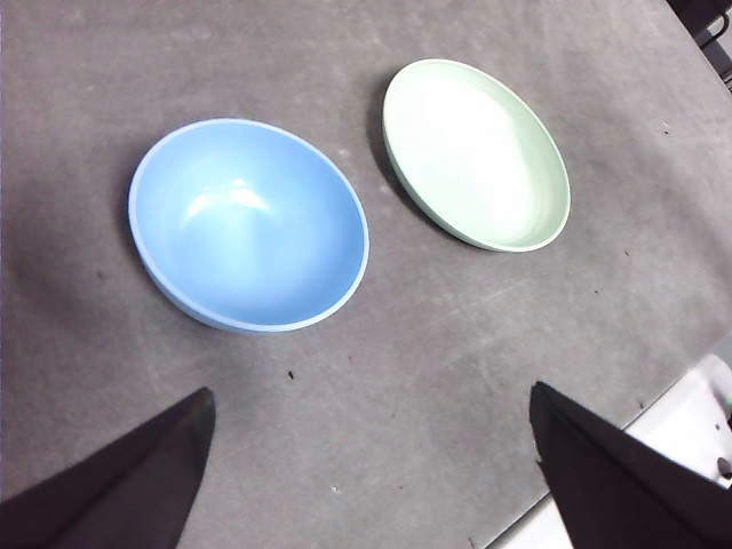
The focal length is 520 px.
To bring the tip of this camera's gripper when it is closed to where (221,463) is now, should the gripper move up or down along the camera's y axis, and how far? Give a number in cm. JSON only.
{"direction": "down", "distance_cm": 7.4}

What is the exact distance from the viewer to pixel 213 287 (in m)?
0.32

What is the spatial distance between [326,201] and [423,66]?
7.81 inches

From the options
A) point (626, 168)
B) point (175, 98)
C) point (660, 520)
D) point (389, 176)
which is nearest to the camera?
point (660, 520)

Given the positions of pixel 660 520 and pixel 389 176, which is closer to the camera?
pixel 660 520

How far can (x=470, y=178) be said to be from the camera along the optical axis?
1.560 feet

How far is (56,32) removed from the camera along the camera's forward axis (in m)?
0.35

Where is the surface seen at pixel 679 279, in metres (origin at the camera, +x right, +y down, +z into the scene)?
(0.334, 0.005, 0.571)

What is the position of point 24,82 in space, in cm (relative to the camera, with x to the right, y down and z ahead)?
(-21.8, -12.0, 32.3)

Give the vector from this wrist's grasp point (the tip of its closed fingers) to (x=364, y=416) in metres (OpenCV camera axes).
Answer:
(-0.008, 0.062, 0.213)

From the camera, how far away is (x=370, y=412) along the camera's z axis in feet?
1.11

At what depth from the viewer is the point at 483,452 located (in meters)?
0.37

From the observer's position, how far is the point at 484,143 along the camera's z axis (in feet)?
1.65

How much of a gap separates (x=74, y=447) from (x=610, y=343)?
42.3cm

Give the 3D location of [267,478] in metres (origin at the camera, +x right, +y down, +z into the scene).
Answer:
(-0.061, 0.115, 0.294)

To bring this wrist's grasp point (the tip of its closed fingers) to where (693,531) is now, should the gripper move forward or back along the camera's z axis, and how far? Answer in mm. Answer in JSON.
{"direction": "back", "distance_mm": 56}

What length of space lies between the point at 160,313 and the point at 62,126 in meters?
0.14

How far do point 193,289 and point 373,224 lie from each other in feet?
0.51

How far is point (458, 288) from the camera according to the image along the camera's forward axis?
1.371 ft

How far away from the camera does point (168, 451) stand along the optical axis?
0.325 feet

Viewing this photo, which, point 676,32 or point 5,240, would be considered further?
point 676,32

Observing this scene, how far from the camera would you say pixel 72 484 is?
81mm

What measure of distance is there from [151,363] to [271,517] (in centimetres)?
10.8

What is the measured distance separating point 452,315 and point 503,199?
0.465 feet

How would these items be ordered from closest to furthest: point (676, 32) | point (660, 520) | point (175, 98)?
point (660, 520) < point (175, 98) < point (676, 32)

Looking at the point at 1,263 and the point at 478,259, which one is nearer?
the point at 1,263

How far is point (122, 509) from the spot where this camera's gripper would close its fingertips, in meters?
0.06
